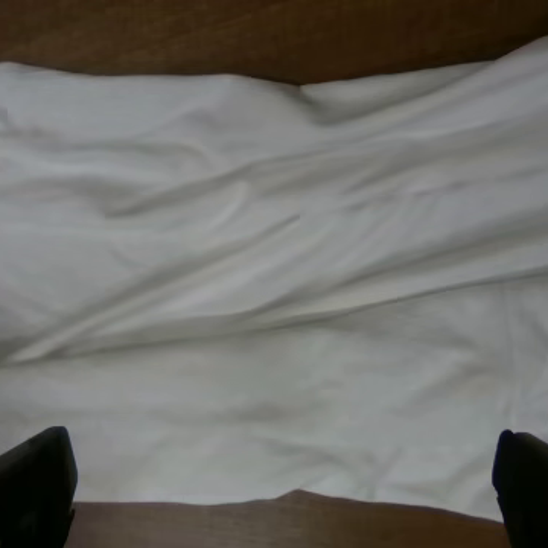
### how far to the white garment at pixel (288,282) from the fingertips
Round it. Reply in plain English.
Around 6 inches, I'd say.

